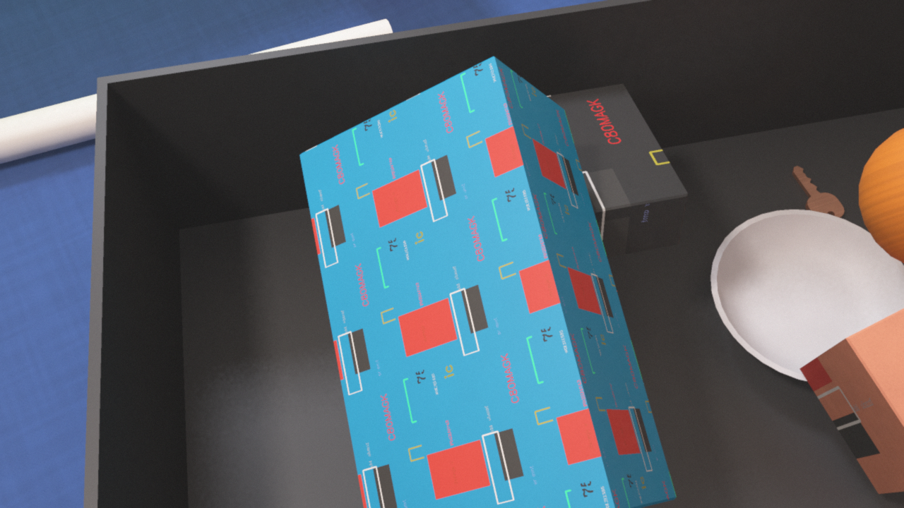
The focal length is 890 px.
Query: The key near (816,197) — depth? (Unit: centimetres) Number only.
Result: 49.9
Query: I want to know how far the bowl near (801,285) is from the camera. (Unit: centimetres) Number only.
Result: 46.7
Query: Compute the depth of the spot at pixel (374,427) in camera coordinates. (Unit: centimetres) Number only.
Result: 32.1
Query: Estimate the camera's range to the spot at pixel (47,224). (Unit: centimetres) Number only.
Result: 50.8
Query: Which is closer: the spot at pixel (12,329), the spot at pixel (518,4)?
Result: spot at pixel (12,329)
